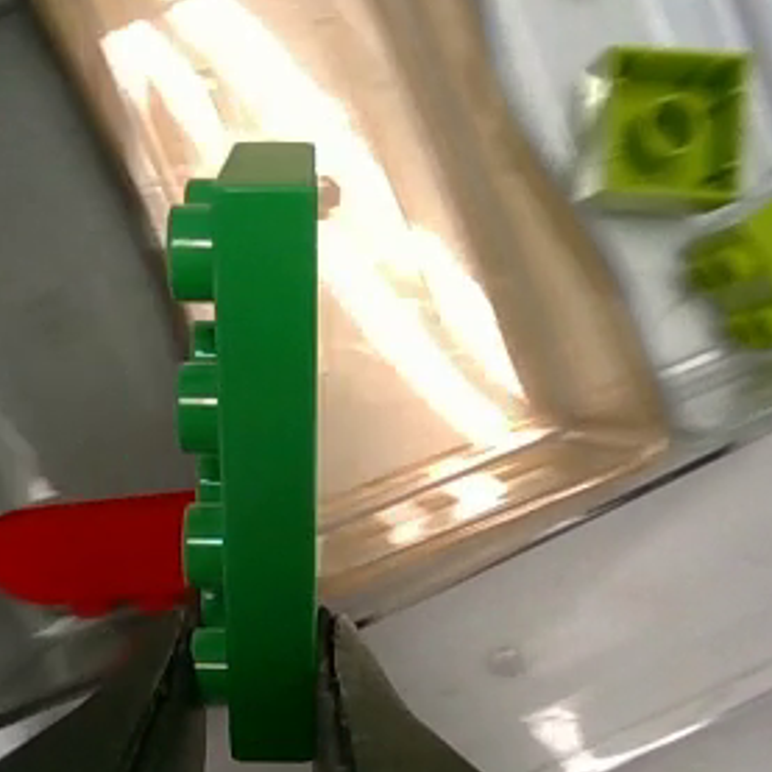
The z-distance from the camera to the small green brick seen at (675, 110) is 24.1 centimetres.
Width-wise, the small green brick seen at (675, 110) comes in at 3.0 centimetres.
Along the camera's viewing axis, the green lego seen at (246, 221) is 9.8 centimetres out.
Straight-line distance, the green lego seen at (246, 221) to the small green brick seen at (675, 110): 17.9 centimetres.
